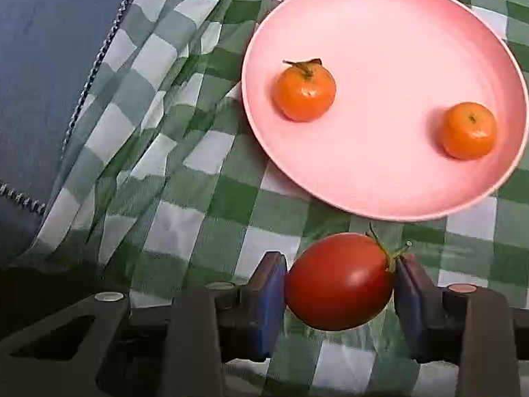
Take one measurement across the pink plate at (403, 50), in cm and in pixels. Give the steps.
Physical size: about 19.7 cm
Edges: (255, 33), (516, 164)
Size in pixels = sqrt((516 - 255)^2 + (164 - 33)^2) = 292 px
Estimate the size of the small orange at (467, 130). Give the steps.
Physical size: about 3.7 cm
Edges: (467, 102), (467, 159)
Size in pixels = 159 - 102 = 57 px
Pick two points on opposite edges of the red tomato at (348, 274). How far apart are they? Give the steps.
Physical size: about 3.0 cm
Edges: (302, 321), (379, 244)
Size in pixels = sqrt((379 - 302)^2 + (321 - 244)^2) = 109 px
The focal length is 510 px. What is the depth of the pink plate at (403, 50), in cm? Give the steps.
Depth = focal length * physical size / size in pixels = 510 * 19.7 / 292 = 34.4 cm
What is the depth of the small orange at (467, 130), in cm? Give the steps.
Depth = focal length * physical size / size in pixels = 510 * 3.7 / 57 = 33.1 cm
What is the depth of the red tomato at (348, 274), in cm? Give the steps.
Depth = focal length * physical size / size in pixels = 510 * 3.0 / 109 = 14.0 cm
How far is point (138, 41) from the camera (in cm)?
31.6
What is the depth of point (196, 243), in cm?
28.6
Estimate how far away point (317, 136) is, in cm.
33.2
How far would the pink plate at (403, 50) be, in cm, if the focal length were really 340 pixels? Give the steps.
Depth = focal length * physical size / size in pixels = 340 * 19.7 / 292 = 22.9 cm
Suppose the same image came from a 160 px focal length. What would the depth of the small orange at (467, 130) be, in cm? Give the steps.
Depth = focal length * physical size / size in pixels = 160 * 3.7 / 57 = 10.4 cm
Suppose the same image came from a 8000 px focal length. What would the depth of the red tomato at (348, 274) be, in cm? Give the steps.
Depth = focal length * physical size / size in pixels = 8000 * 3.0 / 109 = 220.2 cm
